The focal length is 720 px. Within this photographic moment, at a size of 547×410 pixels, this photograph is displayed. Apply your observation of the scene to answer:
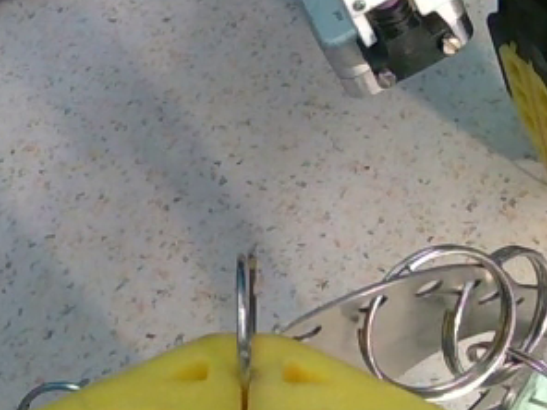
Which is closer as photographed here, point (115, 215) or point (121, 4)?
point (115, 215)

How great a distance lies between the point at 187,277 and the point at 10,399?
0.261 feet

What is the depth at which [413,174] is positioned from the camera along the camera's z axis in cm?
29.4

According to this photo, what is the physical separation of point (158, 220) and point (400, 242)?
100 millimetres

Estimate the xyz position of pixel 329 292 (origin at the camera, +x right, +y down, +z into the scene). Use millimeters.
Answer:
(20, 32, 274)

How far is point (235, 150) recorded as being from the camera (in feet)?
1.04

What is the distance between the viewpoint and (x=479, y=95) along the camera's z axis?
1.008 ft

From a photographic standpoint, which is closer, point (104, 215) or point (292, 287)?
point (292, 287)

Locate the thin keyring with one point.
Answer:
(246,301)

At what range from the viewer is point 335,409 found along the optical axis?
0.247ft

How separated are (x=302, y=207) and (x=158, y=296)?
6.7 centimetres

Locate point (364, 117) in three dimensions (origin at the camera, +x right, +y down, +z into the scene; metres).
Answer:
(0.039, -0.038, 0.313)

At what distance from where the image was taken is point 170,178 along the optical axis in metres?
0.31

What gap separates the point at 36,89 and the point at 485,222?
0.742 ft

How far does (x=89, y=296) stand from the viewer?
0.956 ft

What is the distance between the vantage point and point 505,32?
0.24m

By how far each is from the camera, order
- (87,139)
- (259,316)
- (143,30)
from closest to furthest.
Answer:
1. (259,316)
2. (87,139)
3. (143,30)

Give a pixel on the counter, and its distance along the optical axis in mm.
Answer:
[108,135], 334 mm

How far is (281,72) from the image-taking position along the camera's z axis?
0.33 metres
